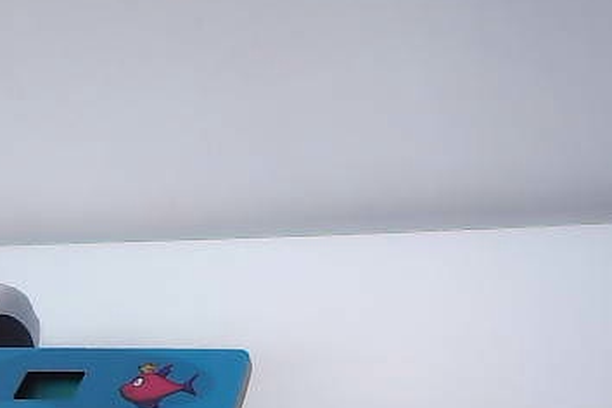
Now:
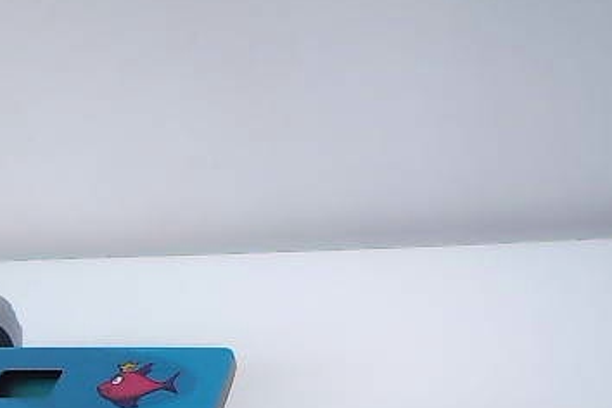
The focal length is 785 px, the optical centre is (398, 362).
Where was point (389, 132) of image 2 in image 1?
[396, 118]
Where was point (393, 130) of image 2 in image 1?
[399, 116]
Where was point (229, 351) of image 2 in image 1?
[244, 353]
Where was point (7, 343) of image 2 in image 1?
[28, 340]
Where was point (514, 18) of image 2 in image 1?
[520, 5]
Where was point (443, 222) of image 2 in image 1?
[449, 207]
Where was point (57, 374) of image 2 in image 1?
[80, 375]
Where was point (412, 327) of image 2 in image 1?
[419, 317]
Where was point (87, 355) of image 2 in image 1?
[108, 356]
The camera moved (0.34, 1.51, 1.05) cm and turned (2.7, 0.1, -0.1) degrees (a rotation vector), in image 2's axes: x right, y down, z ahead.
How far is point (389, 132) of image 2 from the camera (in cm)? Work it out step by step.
Same point in image 1: (396, 118)
Lens distortion: small
Corrected for the turn = (396, 118) rotated by (-2.7, -0.1, 0.1) degrees = (395, 158)
Shift in y = 158 - 132 = 26 px
Pixels from centre = 158 - 362 = -204 px
Depth = (focal length · move down - pixels from centre · move ahead) / shift = (785 · 1.51 - (-204) · 1.05) / 26 = (1185.35 - (-214.2)) / 26 = 1399.55 / 26 = 53.8 cm
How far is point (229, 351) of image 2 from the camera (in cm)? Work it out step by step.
Same point in image 1: (244, 353)
Lens distortion: small
Corrected for the turn = (244, 353) rotated by (-2.7, -0.1, 0.1) degrees = (242, 390)
Shift in y = 390 - 351 = 39 px
Pixels from centre = 390 - 362 = 28 px
Depth = (focal length · move down - pixels from centre · move ahead) / shift = (785 · 1.51 - 28 · 1.05) / 39 = (1185.35 - 29.4) / 39 = 1155.95 / 39 = 29.6 cm
